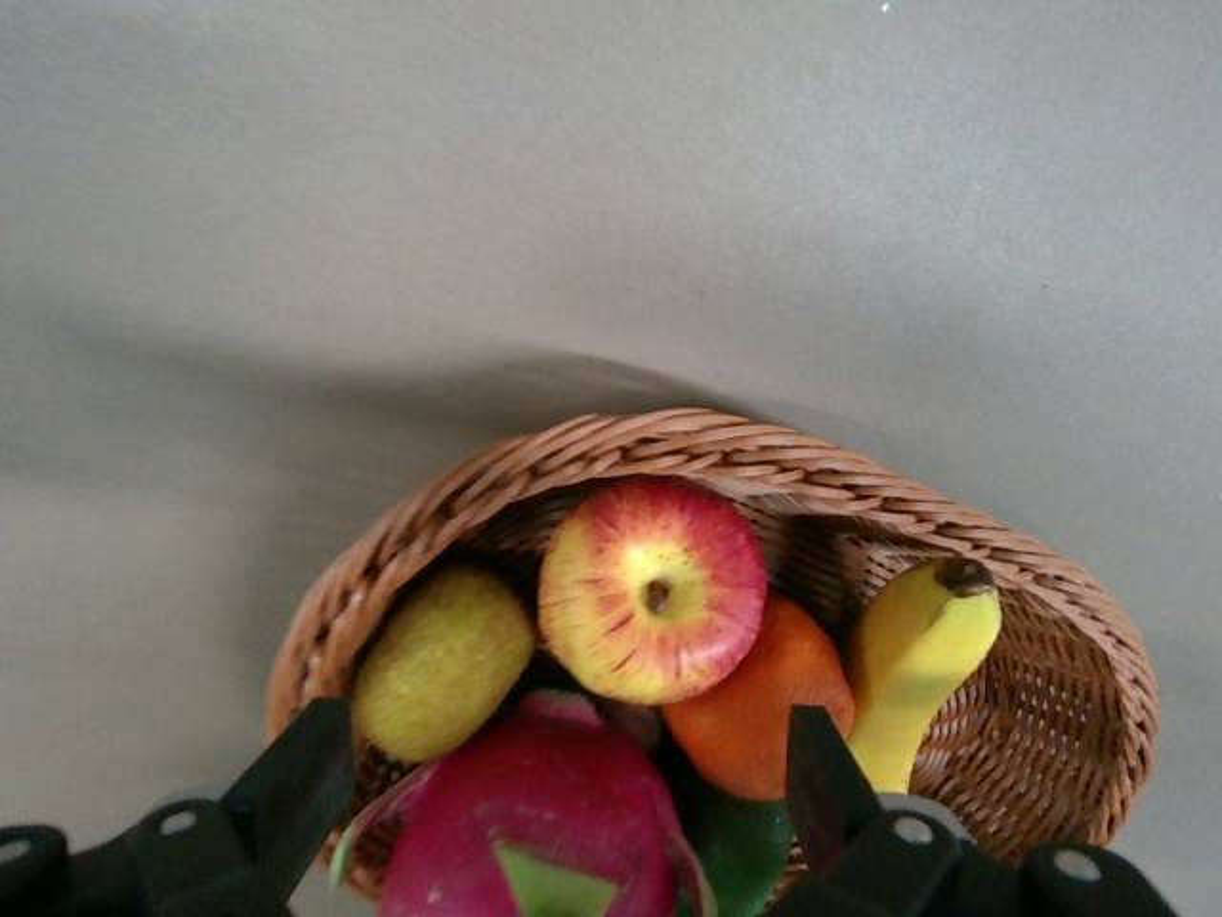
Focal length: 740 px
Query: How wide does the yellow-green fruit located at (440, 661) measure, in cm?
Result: 4.3 cm
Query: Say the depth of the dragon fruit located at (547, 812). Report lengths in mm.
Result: 221 mm
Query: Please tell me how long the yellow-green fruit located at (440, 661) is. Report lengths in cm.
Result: 6.5 cm
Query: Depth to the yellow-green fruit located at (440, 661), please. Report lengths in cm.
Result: 22.3 cm
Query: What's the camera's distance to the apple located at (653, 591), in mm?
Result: 214 mm
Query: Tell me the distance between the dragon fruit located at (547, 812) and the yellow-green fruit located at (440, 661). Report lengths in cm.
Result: 5.5 cm
